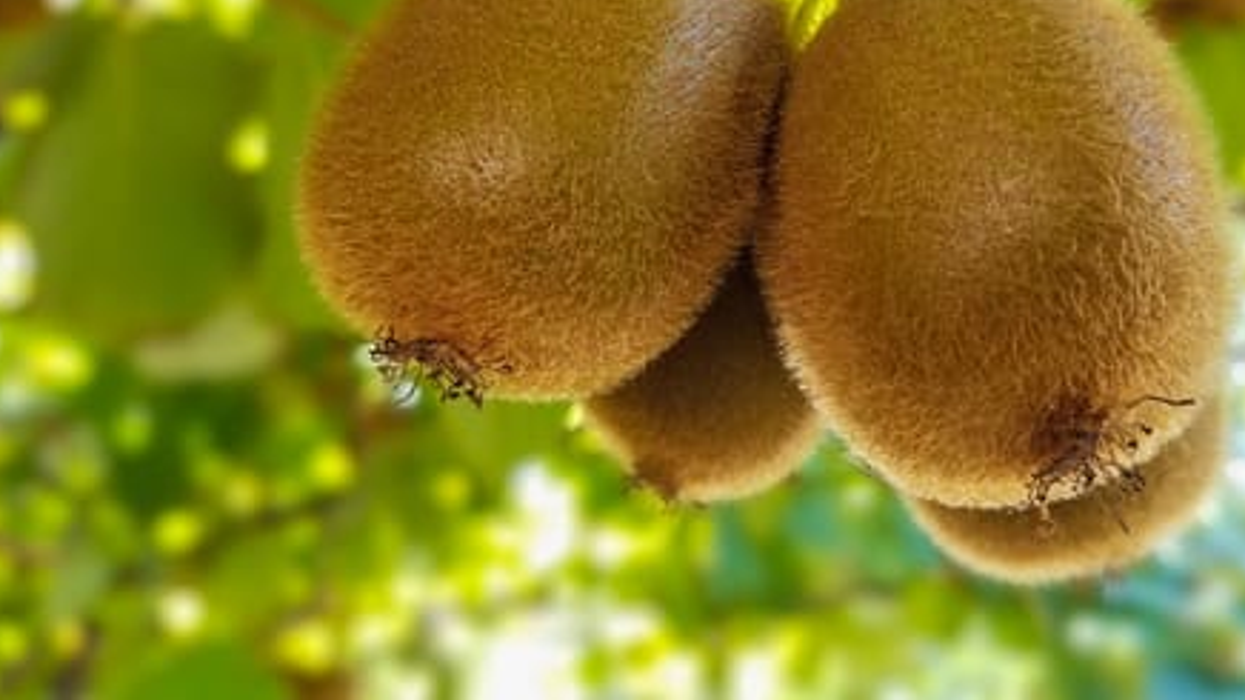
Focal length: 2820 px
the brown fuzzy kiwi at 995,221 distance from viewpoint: 28.4 cm.
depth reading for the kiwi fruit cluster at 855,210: 29.3 cm.
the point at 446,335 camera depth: 30.2 cm.
